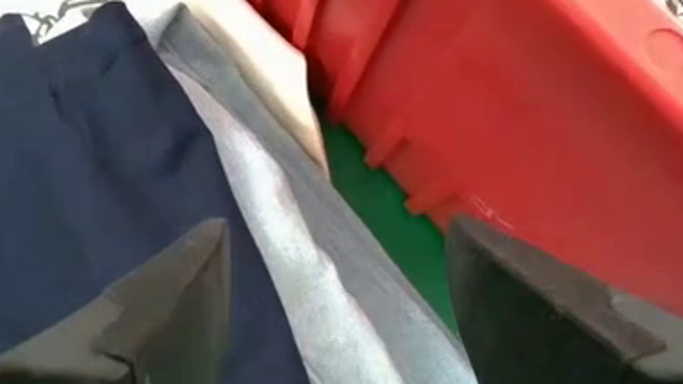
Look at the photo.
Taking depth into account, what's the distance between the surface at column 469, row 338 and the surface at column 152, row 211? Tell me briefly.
14.3 cm or so.

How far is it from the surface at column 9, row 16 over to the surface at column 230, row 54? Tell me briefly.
About 10.4 cm.

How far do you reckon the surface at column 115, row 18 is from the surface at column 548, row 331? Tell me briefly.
I get 20.3 cm.

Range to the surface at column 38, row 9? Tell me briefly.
Roughly 28.1 cm.

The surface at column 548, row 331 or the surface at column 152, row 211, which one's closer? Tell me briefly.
The surface at column 548, row 331 is the nearer one.

